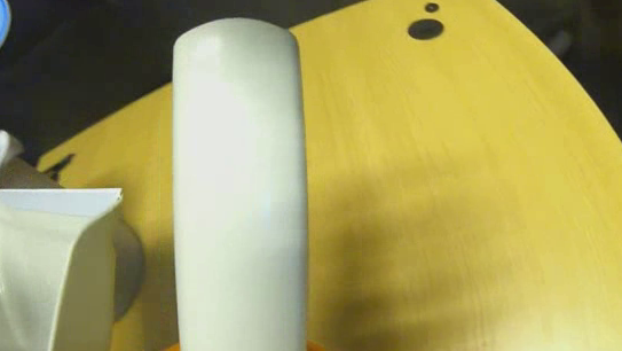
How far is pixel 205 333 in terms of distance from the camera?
0.084 meters

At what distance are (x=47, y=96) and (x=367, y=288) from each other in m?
0.827

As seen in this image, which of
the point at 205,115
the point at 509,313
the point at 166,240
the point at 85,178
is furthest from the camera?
the point at 85,178

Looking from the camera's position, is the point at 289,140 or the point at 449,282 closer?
the point at 289,140

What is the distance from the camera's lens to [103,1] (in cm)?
54.4

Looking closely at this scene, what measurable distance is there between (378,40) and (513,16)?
9.44 inches

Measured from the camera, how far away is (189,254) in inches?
3.44

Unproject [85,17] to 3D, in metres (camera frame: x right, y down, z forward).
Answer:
(-0.421, -0.365, 0.556)

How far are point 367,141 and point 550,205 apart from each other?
22.3cm

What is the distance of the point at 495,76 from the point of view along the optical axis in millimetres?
412

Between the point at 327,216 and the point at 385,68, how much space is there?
10.52 inches

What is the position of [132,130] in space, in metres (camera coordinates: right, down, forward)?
(-0.346, -0.105, 0.652)

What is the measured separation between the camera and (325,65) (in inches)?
21.89

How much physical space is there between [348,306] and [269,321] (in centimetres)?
25.3

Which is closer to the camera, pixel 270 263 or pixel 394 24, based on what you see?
pixel 270 263

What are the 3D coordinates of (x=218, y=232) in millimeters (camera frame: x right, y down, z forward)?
(-22, 16, 85)

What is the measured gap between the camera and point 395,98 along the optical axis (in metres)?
0.455

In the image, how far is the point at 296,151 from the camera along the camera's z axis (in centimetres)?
9.4

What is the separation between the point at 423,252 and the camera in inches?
12.68

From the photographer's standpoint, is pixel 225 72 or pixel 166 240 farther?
pixel 166 240

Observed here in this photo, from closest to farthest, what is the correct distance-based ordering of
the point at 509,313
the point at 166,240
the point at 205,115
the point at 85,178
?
the point at 205,115 → the point at 509,313 → the point at 166,240 → the point at 85,178

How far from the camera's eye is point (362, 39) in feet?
1.850

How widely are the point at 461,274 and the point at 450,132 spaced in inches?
6.98
